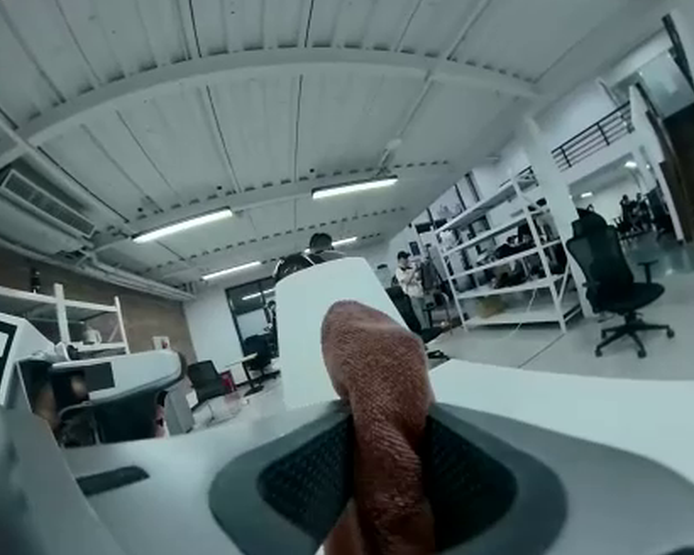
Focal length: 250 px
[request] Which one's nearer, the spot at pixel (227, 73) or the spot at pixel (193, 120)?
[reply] the spot at pixel (227, 73)
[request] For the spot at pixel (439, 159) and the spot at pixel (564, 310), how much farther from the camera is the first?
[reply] around 1.37 m
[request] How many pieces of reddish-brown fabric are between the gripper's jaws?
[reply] Just one.
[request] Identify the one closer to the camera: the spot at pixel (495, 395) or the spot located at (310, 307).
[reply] the spot located at (310, 307)
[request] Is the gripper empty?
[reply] No, it is holding something.
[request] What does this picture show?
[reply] A gripper holds a reddish-brown piece of fabric in a large, bright workspace with office chairs, white metal shelves and a high ceiling with strip lights.
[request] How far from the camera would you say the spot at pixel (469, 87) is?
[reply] around 2.13 m
